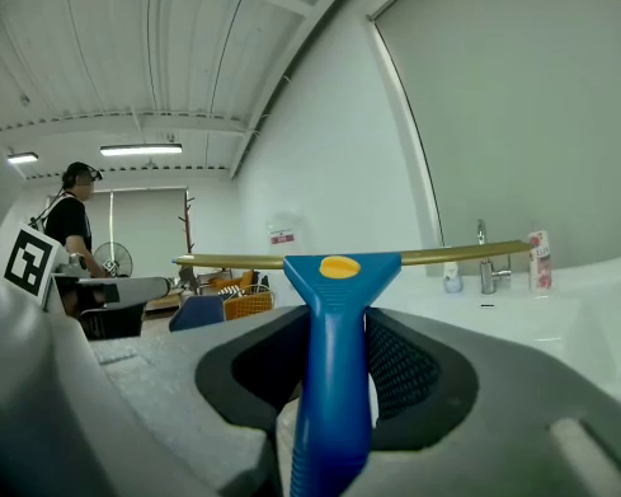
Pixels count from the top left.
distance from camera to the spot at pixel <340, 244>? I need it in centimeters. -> roughly 124.1 cm
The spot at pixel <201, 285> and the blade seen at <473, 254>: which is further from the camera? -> the spot at pixel <201, 285>
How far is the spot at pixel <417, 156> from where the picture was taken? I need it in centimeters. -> roughly 75.1 cm
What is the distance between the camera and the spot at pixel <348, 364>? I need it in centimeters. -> roughly 8.3 cm
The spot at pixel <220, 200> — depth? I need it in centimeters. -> roughly 392.5 cm
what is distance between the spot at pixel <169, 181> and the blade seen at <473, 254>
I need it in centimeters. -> roughly 475.6 cm
